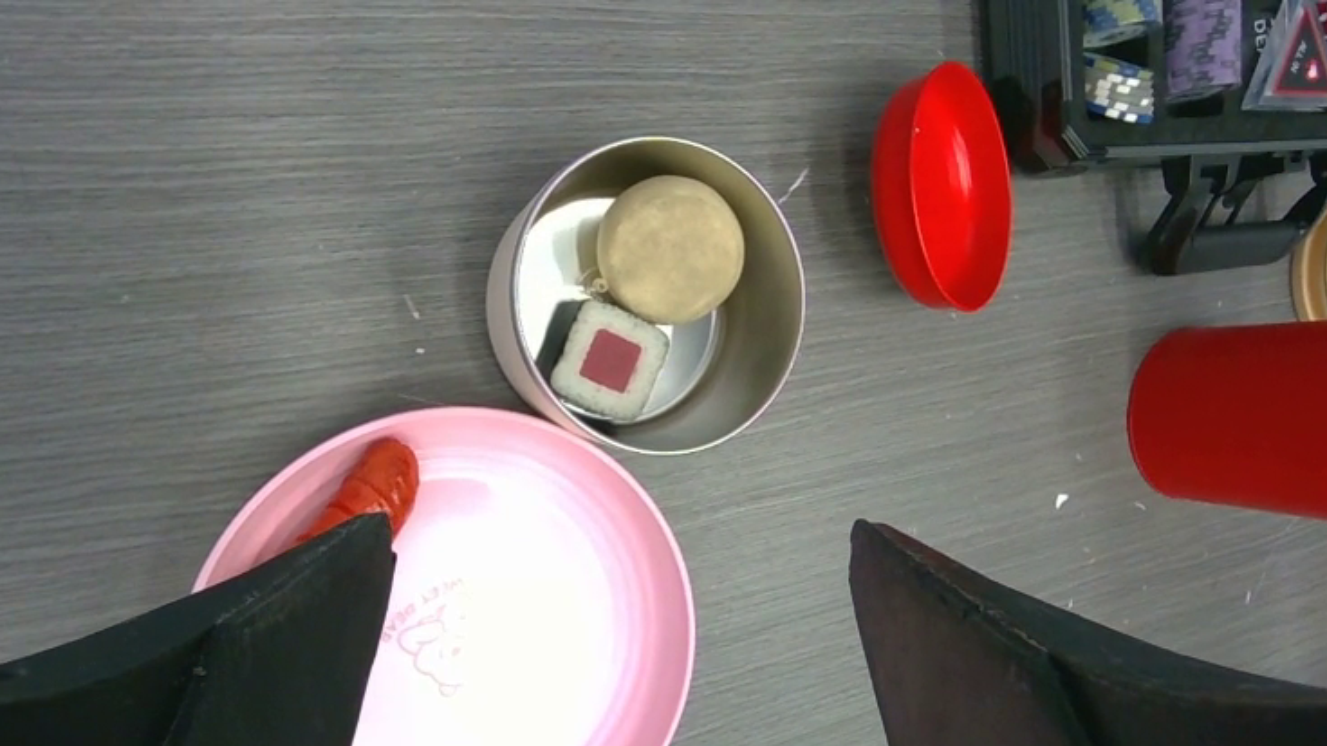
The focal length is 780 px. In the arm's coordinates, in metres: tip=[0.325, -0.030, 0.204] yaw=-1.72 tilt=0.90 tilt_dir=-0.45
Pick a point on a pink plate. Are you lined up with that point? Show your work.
Pink plate: at (528, 687)
Spot straight below the gripper: (474, 473)
Error right in the picture ≈ 0.024 m
Error up in the picture ≈ -0.094 m
Picture right, in the arm's axes = (cos(yaw), sin(yaw)) = (cos(-1.72), sin(-1.72)) = (-0.149, -0.989)
Picture up, in the arm's axes = (-sin(yaw), cos(yaw)) = (0.989, -0.149)
Move = error right × picture right + error up × picture up = 0.024 × (-0.149, -0.989) + (-0.094) × (0.989, -0.149) = (-0.097, -0.010) m
New position = tip + move = (0.325, -0.030) + (-0.097, -0.010) = (0.228, -0.040) m
Length of the move = √((-0.097)² + (-0.010)²) = 0.098 m
Lined up (within 0.02 m)? 0.098 ≥ 0.02, so no
